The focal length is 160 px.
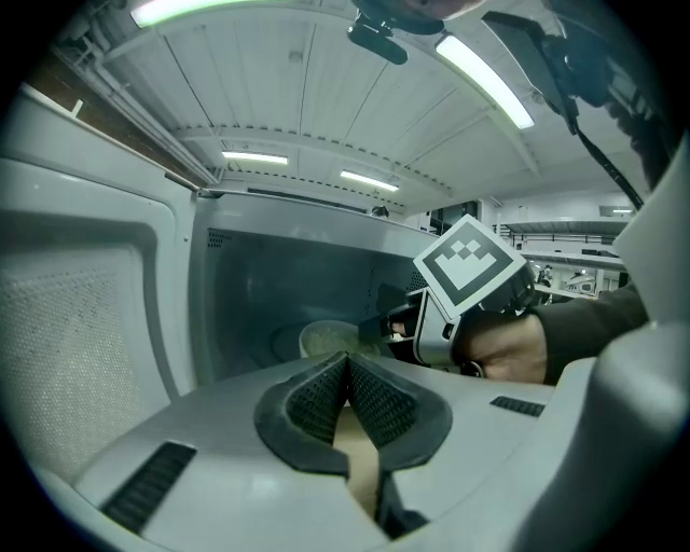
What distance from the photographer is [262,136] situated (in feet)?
6.61

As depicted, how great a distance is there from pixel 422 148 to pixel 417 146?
9.1 centimetres

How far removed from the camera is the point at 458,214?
19.444 feet

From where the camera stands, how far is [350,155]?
97.66 inches

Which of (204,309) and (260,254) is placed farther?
(260,254)

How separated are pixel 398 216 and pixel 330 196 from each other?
2.24m

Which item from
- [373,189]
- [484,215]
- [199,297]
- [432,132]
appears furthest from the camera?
[484,215]

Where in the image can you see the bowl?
[330,339]

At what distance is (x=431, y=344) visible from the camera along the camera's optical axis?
10.9 centimetres

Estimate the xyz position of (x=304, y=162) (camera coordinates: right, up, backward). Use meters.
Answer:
(-0.915, 2.452, -3.111)

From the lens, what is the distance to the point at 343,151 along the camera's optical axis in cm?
243.2

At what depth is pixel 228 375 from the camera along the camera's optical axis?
0.562ft

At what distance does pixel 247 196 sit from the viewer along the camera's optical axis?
0.13 meters

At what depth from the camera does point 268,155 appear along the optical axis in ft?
7.51

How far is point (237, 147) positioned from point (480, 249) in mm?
4138

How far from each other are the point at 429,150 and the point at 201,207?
320.1 centimetres

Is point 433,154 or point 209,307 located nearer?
point 209,307

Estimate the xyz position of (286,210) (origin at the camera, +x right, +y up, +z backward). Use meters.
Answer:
(-0.056, 0.059, -0.142)
